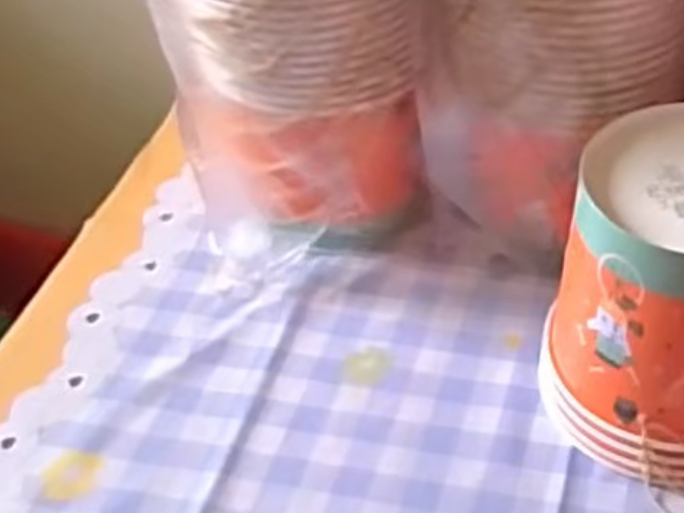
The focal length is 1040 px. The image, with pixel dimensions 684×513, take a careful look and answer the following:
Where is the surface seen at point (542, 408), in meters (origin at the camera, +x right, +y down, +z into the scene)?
(0.129, 0.098, 0.654)

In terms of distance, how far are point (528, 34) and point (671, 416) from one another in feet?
0.77

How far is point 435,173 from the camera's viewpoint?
0.72 metres

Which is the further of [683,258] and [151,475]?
[151,475]

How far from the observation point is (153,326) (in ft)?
2.49

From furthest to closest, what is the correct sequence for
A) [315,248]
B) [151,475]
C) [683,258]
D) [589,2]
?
[315,248] > [151,475] > [589,2] > [683,258]

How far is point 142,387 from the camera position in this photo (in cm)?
71.5

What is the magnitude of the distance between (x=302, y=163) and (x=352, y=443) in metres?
0.19

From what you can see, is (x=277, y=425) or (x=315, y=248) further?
(x=315, y=248)

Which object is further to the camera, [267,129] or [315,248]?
[315,248]

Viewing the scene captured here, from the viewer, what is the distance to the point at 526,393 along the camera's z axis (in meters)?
0.66

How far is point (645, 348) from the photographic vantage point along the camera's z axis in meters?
0.54

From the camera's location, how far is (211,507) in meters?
0.63

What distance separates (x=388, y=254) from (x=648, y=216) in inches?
10.84

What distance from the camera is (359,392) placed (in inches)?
26.77

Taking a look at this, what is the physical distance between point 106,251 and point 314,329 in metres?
0.19

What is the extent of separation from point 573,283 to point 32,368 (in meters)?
0.38

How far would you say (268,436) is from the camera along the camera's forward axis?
0.67 m

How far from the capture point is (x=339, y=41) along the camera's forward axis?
0.65 meters

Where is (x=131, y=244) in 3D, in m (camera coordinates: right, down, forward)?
(-0.157, -0.009, 0.829)

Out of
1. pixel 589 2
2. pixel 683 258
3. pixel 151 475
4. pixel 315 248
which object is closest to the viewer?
pixel 683 258

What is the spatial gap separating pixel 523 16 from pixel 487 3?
32 mm

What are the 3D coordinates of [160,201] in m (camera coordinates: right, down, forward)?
(-0.141, -0.043, 0.863)
